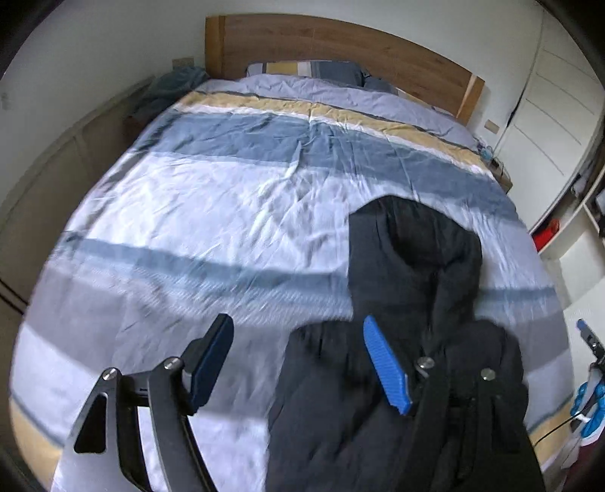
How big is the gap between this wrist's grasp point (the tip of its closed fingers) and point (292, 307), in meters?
0.238

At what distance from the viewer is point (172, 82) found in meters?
0.902

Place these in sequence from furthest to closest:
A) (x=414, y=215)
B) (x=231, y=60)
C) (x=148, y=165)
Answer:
(x=231, y=60) → (x=148, y=165) → (x=414, y=215)

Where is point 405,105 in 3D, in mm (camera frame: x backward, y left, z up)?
(-947, -556, 786)

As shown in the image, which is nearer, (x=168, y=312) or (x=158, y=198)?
(x=168, y=312)

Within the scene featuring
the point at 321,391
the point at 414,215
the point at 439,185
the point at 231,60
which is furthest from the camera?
the point at 231,60

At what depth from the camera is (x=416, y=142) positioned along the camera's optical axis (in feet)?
2.809

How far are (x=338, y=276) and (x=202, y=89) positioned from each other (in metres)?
1.132

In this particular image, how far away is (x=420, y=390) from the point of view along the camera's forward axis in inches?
2.46

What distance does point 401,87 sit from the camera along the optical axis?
1075 millimetres

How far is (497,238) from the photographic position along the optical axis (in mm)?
567

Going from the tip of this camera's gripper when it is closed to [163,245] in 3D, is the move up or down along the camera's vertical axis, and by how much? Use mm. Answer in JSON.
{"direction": "up", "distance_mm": 51}

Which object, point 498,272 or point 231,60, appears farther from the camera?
point 231,60

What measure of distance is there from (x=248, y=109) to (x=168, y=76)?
2.518 ft

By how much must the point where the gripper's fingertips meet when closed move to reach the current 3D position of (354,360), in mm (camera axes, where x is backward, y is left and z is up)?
(-132, -68, -98)

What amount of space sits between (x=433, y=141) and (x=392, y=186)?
0.613 meters

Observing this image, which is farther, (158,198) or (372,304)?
(158,198)

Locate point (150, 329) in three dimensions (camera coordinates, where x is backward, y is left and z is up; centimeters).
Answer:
(-29.7, 23.5, -11.8)

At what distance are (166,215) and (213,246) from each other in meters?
0.141

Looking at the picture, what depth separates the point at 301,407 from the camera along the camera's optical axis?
0.715 feet

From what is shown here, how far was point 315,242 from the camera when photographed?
445mm

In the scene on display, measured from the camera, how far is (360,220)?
376mm

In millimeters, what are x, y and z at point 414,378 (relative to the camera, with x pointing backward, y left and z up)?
(-68, -41, -45)

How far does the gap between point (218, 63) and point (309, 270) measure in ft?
4.610

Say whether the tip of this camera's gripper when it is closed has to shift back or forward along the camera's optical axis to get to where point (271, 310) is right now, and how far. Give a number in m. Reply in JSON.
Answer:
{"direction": "forward", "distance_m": 0.224}

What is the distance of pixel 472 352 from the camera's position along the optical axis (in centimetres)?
29.8

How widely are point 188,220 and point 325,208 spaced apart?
0.294 m
